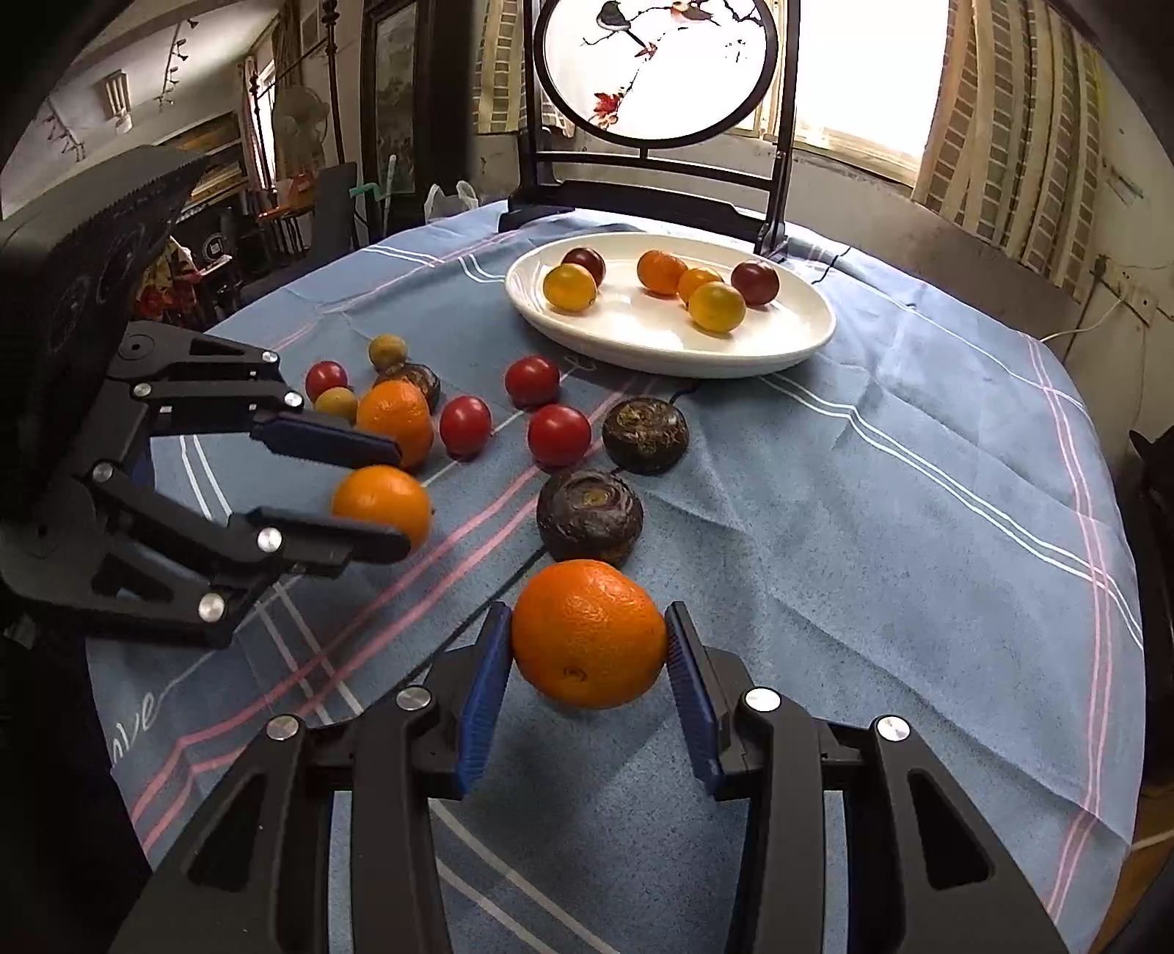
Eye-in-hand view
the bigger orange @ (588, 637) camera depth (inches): 4.1
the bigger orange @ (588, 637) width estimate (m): 0.042
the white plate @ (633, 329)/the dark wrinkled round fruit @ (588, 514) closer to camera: dark wrinkled round fruit
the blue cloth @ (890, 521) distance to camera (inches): 7.7
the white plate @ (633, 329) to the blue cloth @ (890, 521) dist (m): 0.213
